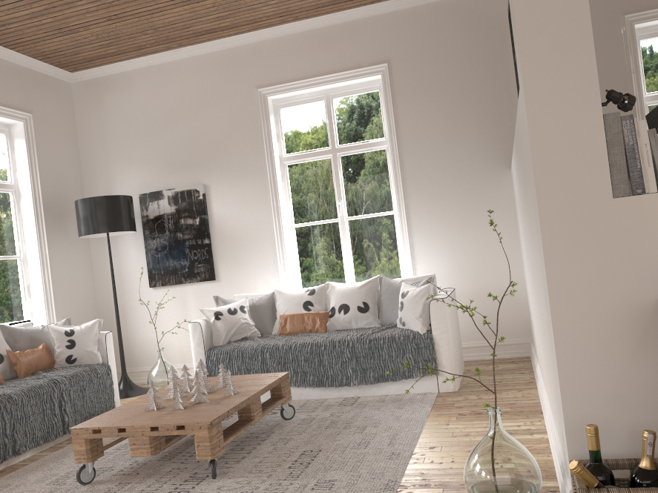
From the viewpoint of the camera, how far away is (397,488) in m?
2.76

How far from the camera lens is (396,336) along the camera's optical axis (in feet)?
14.9

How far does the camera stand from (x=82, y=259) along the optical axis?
6.32 metres

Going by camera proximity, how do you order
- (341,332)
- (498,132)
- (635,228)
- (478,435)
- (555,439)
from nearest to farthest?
(635,228) → (555,439) → (478,435) → (341,332) → (498,132)

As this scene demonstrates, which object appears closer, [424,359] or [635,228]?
[635,228]

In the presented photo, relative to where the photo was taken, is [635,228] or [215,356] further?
[215,356]

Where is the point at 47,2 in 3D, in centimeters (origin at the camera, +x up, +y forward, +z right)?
(178, 477, -205)

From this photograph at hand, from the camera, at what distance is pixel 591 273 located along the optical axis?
2157mm

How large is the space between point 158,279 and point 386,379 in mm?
2721

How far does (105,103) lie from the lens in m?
6.39

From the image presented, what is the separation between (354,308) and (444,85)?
206 centimetres

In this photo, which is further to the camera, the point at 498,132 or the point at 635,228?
the point at 498,132

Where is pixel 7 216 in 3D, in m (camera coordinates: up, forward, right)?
(0.26, 5.69, -2.82)

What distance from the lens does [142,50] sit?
237 inches

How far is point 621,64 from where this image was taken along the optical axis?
17.1ft

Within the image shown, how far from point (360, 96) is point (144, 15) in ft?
6.44

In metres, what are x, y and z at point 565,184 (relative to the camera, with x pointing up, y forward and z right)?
(0.20, 2.17, 0.77)

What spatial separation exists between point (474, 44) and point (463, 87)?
1.19 feet

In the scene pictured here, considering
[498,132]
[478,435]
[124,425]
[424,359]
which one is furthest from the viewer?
[498,132]

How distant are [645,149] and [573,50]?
1.29 ft

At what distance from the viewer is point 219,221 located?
6.10 m

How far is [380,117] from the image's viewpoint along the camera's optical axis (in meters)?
5.91

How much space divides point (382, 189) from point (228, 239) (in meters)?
1.49
